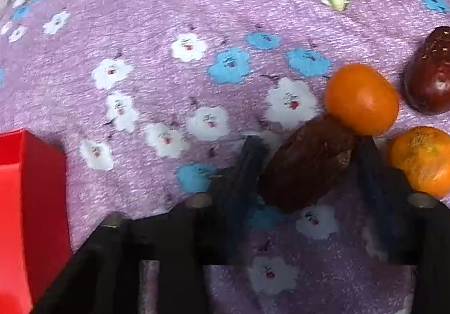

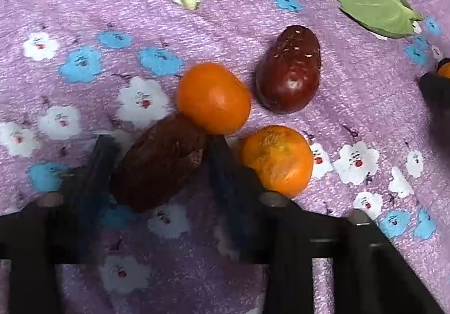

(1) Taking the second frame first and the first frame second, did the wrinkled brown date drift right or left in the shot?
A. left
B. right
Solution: B
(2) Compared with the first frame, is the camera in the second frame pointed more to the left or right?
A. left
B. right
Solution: B
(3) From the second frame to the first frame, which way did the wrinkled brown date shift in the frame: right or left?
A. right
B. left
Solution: A
